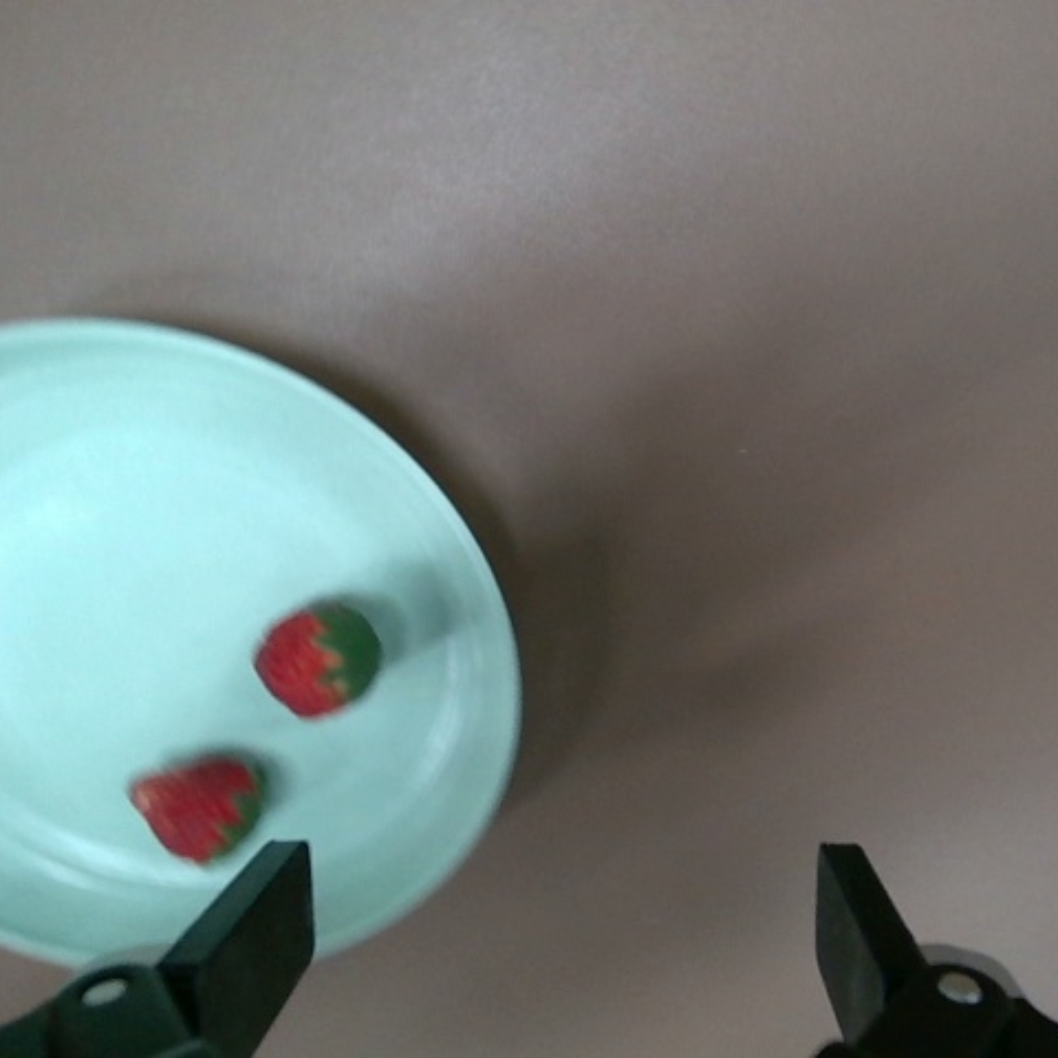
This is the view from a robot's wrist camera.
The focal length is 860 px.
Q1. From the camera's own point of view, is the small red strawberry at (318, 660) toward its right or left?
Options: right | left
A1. left

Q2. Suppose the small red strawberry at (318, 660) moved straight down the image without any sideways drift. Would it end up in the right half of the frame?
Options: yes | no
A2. no

